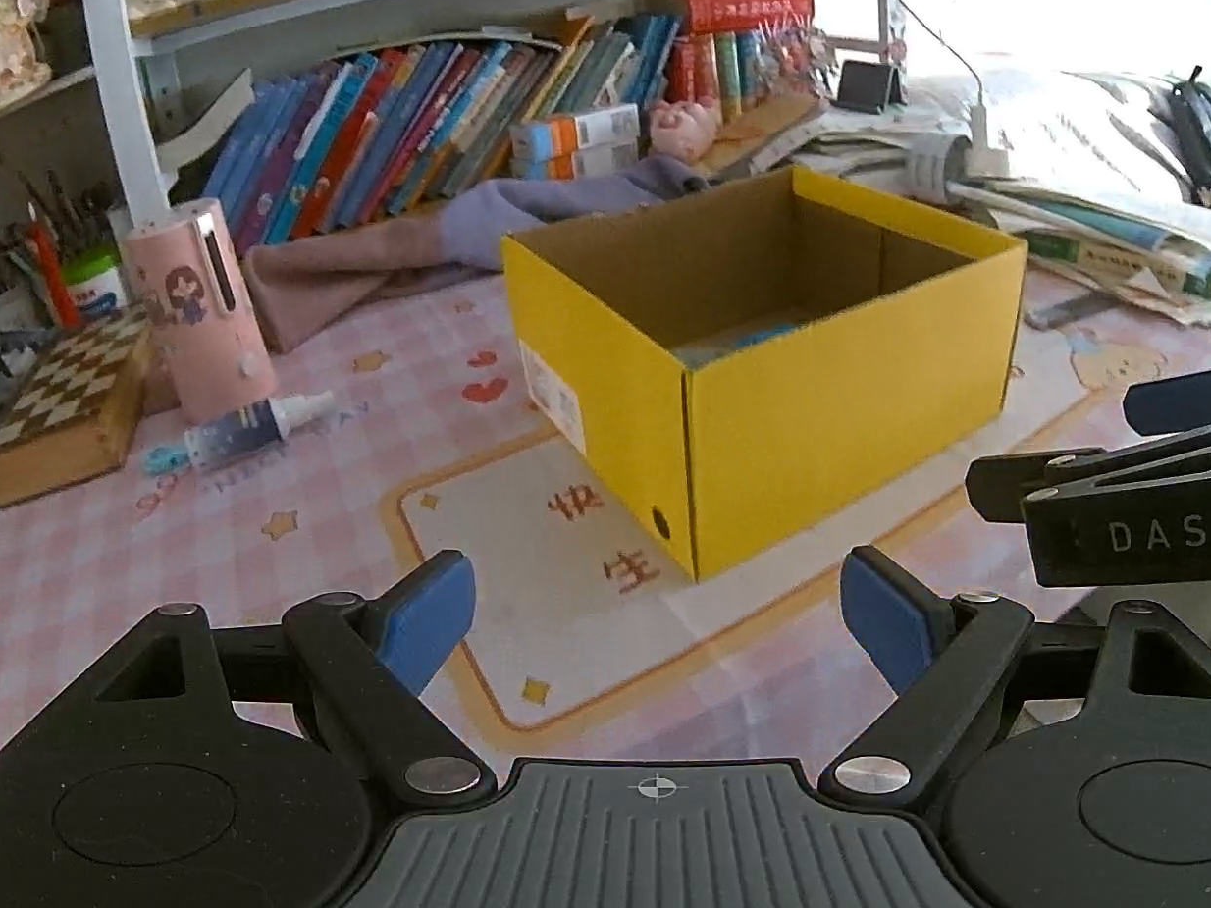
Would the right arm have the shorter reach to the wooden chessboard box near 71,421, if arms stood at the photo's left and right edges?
no
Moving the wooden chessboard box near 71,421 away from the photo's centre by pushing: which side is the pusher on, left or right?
right
